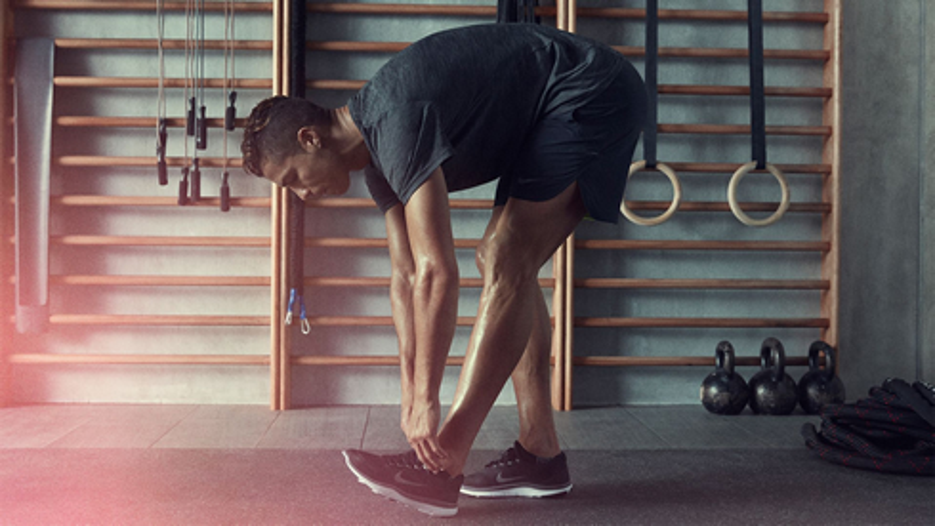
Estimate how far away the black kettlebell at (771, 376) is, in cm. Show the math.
Edges: (771, 337), (774, 415)
Actual size ≈ 29.3 cm
Size in pixels = √((774 - 771)² + (415 - 337)²) = 78 px
Focal length ≈ 790 px
Distance from the camera = focal length · actual size / size in pixels = 790 · 29.3 / 78 = 296.8 cm
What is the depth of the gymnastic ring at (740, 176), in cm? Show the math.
Edges: (754, 160), (754, 227)
Actual size ≈ 25.3 cm
Size in pixels = 227 - 160 = 67 px
Distance from the camera = focal length · actual size / size in pixels = 790 · 25.3 / 67 = 298.3 cm
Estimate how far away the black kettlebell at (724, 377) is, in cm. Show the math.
Edges: (724, 340), (724, 415)
Actual size ≈ 28.3 cm
Size in pixels = 415 - 340 = 75 px
Distance from the camera = focal length · actual size / size in pixels = 790 · 28.3 / 75 = 298.1 cm
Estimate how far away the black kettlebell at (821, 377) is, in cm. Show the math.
Edges: (812, 342), (830, 405)
Actual size ≈ 24.8 cm
Size in pixels = √((830 - 812)² + (405 - 342)²) = 66 px
Distance from the camera = focal length · actual size / size in pixels = 790 · 24.8 / 66 = 296.8 cm
